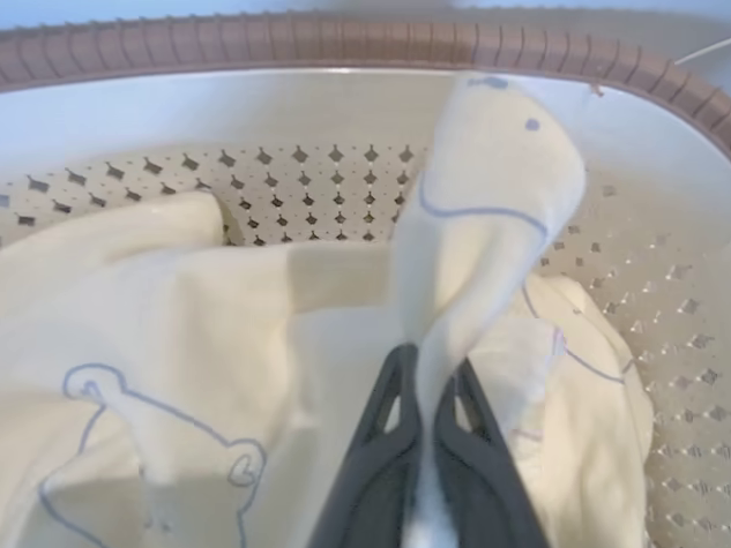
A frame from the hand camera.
closest to lens, the surface at (252, 184) or the surface at (690, 211) - the surface at (690, 211)
the surface at (30, 13) z distance from camera - 158mm
deeper of the surface at (440, 79) and the surface at (277, 163) - the surface at (277, 163)
distance from camera to the surface at (484, 15) - 166mm
range to the surface at (24, 242) - 193mm
estimated 3D distance, the surface at (484, 15) to the surface at (440, 79) - 23mm
